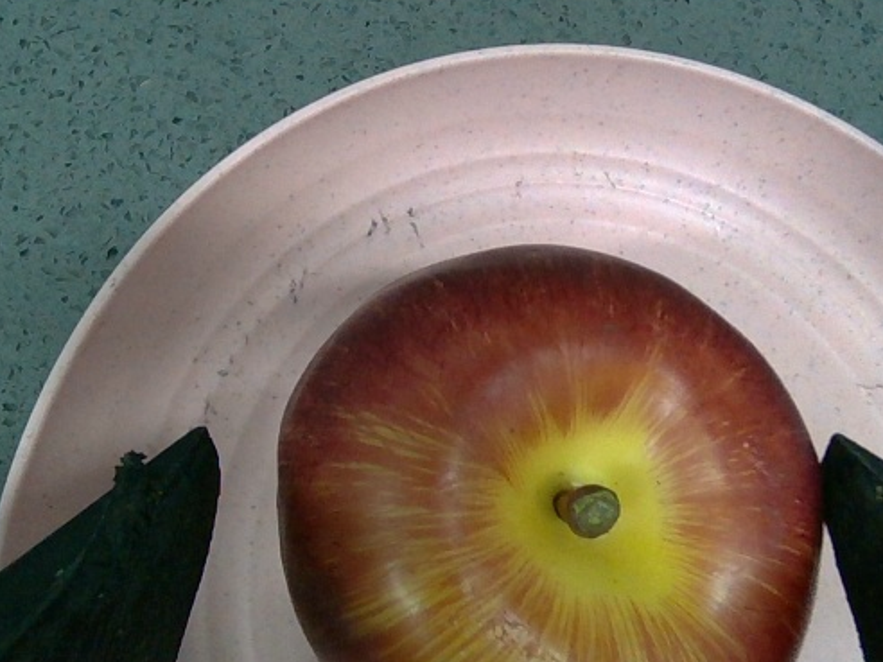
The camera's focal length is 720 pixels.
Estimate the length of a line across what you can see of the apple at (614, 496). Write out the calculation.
True size ≈ 6.9 cm
Edge pixels: (279, 496), (819, 496)
Size in pixels = 819 - 279 = 540 px
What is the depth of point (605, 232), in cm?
17.0
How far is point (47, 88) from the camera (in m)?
0.174
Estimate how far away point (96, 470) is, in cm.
13.0
